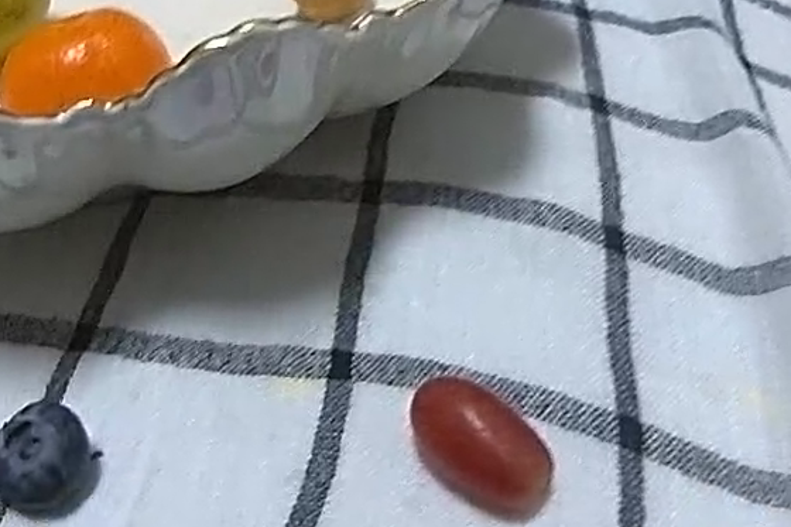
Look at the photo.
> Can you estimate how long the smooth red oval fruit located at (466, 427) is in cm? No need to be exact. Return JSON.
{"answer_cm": 3}
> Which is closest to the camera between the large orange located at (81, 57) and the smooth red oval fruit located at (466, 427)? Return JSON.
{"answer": "smooth red oval fruit"}
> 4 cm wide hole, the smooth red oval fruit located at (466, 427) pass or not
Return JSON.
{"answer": true}
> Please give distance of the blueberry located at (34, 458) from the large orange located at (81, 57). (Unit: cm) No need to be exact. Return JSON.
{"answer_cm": 10}
